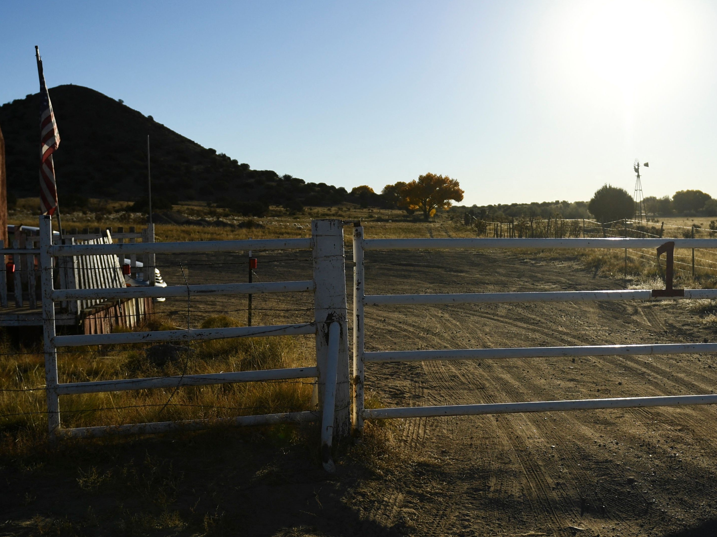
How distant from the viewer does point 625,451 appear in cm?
616

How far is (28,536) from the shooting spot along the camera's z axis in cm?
439

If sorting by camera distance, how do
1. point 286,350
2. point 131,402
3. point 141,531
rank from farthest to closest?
point 286,350
point 131,402
point 141,531

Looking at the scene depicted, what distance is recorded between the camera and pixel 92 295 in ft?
18.3

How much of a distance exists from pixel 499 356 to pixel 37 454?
3582mm

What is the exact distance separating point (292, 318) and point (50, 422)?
909 cm

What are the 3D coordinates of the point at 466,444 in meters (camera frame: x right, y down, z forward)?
(0.87, 1.43, 6.32)

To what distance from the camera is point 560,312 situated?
50.3ft

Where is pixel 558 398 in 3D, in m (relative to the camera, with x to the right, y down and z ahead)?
(2.06, 1.35, 8.11)

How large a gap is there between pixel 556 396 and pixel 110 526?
5073mm

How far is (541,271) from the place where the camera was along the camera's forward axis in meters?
25.8

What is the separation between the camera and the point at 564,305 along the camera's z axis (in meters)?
16.6

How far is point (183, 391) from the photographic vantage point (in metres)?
6.84

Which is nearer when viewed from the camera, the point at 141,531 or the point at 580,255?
the point at 141,531

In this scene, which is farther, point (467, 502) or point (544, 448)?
point (544, 448)

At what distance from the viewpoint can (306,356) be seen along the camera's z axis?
9.50m

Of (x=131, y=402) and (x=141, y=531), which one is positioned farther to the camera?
(x=131, y=402)

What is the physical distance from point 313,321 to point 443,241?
4.36ft

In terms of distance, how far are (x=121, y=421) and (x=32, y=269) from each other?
6.73 meters

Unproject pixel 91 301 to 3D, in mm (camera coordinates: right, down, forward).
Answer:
(-4099, 518, 11856)

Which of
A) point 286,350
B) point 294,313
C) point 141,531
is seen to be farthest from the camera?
point 294,313

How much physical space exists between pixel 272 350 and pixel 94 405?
3035mm

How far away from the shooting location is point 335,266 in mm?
5852
